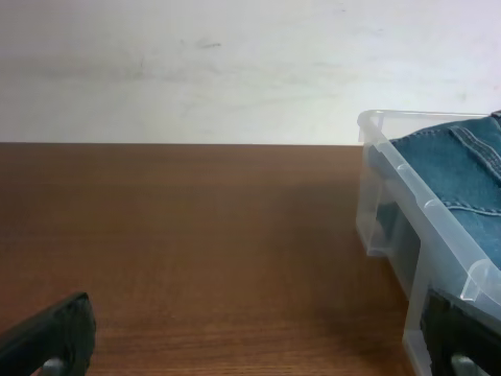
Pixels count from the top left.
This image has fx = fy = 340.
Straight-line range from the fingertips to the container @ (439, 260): 15.5 centimetres.
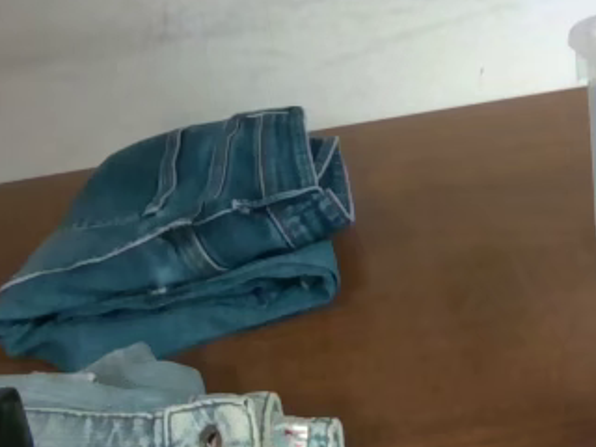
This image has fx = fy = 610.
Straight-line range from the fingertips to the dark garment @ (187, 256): 28.3 centimetres.
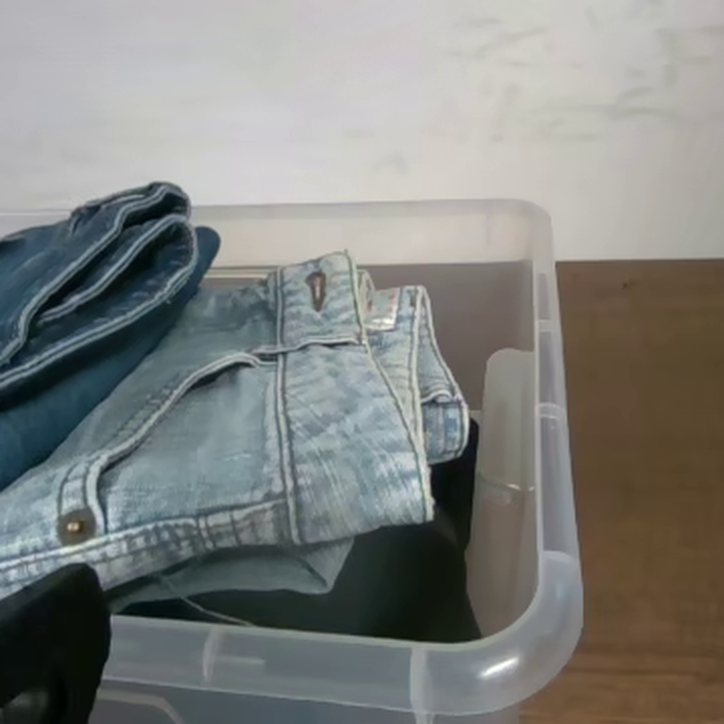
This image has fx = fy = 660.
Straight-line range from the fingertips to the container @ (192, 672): 6.2 centimetres.
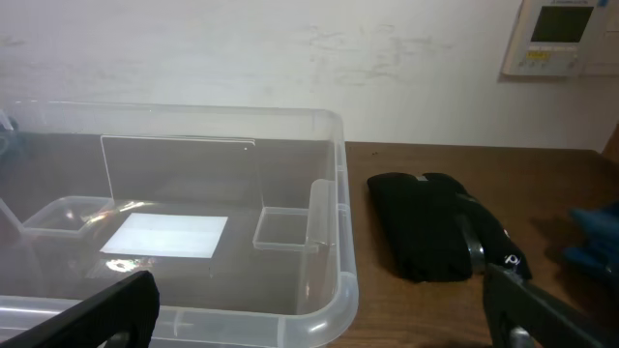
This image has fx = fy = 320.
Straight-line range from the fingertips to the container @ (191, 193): 34.9 centimetres.
